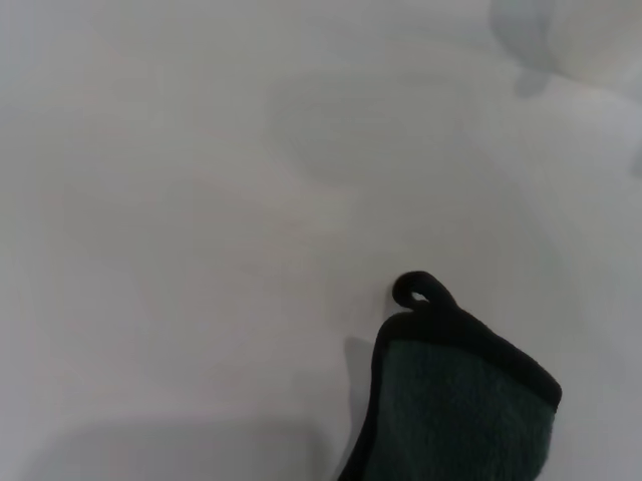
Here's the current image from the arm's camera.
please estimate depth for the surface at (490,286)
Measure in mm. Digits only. 262
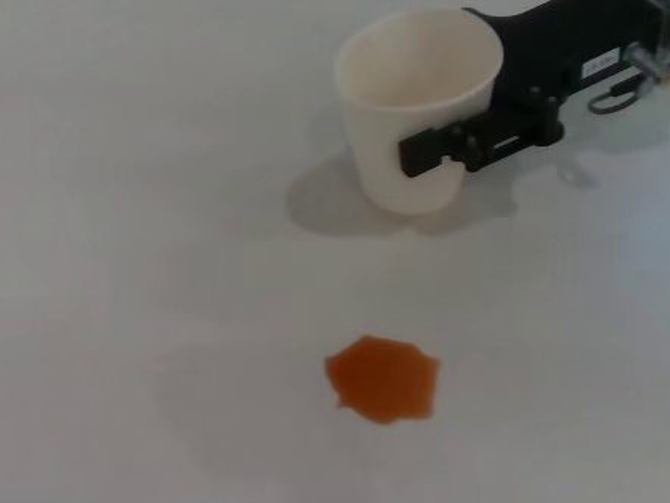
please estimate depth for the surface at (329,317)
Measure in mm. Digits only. 425
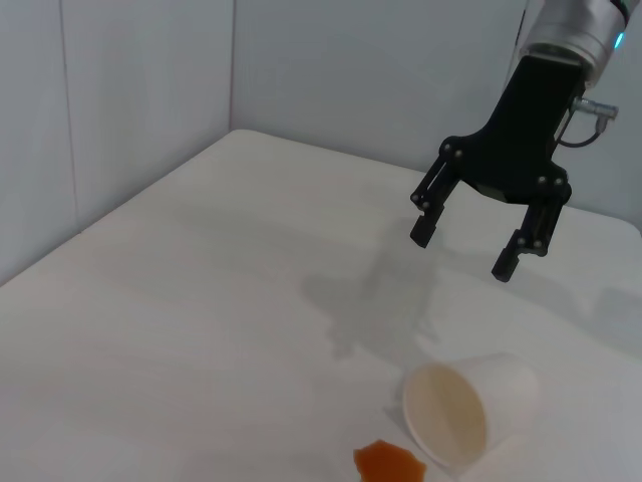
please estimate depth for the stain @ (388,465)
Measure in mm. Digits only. 420
